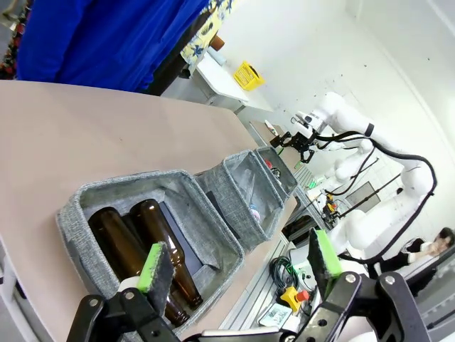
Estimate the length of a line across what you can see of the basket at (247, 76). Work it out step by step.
Actual size ≈ 26.1 cm
Edges: (238, 68), (257, 87)
Size in the image = sqrt((257 - 238)^2 + (87 - 68)^2) = 27 px
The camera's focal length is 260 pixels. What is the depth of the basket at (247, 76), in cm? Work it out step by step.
Distance = focal length * actual size / size in the image = 260 * 26.1 / 27 = 251.3 cm
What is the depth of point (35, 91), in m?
0.39
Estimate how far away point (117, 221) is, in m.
0.35
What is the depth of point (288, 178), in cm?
115.6
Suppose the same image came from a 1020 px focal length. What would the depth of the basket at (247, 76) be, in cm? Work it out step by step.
Distance = focal length * actual size / size in the image = 1020 * 26.1 / 27 = 986.0 cm
